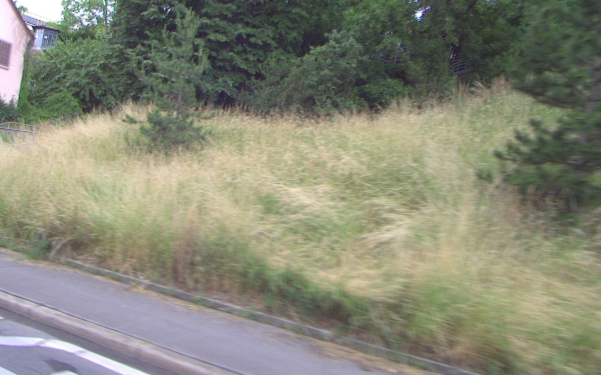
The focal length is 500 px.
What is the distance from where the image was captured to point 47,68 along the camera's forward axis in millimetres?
31773

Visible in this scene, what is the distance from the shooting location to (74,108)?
91.4ft

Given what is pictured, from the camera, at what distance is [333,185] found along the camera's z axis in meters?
10.2

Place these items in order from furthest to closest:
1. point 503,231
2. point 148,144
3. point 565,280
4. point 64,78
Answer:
point 64,78
point 148,144
point 503,231
point 565,280

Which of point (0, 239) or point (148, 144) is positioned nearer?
point (0, 239)

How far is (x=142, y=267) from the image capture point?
277 inches

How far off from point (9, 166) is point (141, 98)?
12726 mm

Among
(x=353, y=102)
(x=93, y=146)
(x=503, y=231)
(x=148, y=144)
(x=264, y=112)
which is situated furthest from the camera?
(x=264, y=112)

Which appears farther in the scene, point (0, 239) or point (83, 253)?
point (0, 239)

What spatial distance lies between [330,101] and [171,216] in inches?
639

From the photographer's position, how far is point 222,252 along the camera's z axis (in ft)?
21.4

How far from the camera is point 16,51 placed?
24.6 m

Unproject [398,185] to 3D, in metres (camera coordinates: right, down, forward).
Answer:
(1.99, -0.02, 10.66)

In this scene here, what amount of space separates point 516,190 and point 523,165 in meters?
1.03

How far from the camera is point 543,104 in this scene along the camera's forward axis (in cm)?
925

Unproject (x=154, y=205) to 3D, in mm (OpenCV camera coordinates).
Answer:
(-2258, 263, 7406)

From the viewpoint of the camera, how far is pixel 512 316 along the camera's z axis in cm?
522

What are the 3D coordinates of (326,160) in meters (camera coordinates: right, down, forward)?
(0.53, -0.54, 10.84)

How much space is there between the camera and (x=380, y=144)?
38.9ft

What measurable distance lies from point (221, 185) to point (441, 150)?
5176 millimetres

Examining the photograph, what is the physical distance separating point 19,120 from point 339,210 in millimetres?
22899

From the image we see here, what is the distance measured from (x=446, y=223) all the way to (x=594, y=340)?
3455 mm

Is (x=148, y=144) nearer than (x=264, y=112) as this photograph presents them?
Yes
